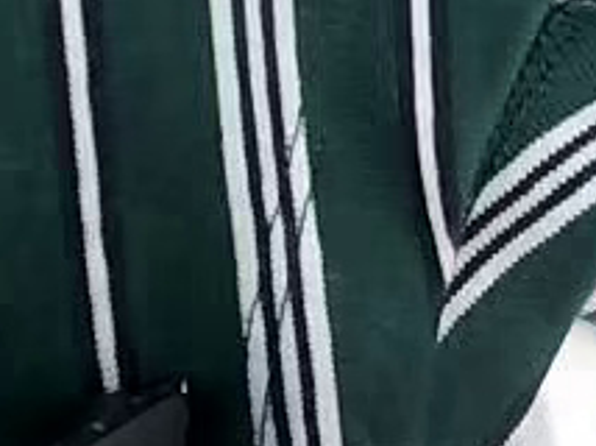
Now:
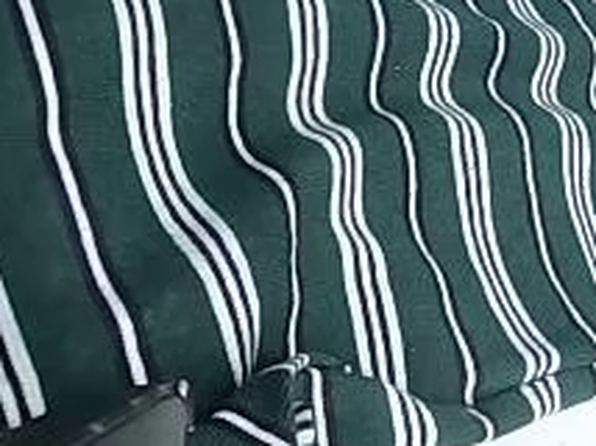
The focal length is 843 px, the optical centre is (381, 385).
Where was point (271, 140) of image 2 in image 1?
moved
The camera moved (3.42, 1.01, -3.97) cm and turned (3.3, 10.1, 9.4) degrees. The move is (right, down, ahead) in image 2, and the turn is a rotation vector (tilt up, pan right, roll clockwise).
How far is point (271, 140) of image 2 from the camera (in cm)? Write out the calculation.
In image 1: it moved, so can't triangulate
Depth ≈ 15.7 cm
